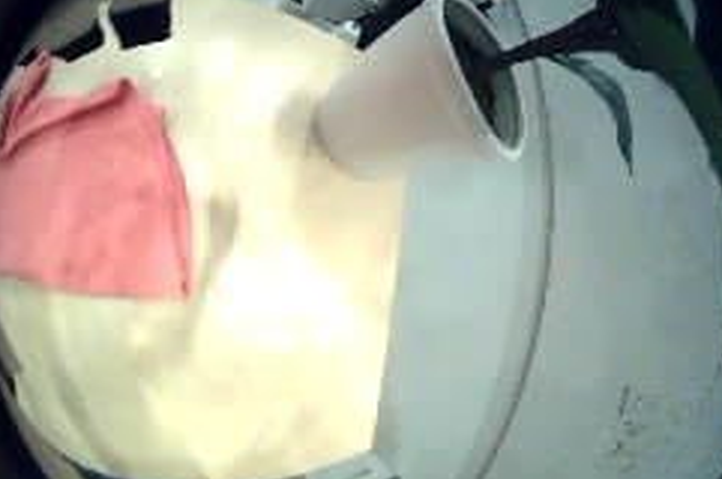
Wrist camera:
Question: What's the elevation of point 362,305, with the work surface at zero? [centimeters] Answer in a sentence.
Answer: Its height is 0.0 cm.

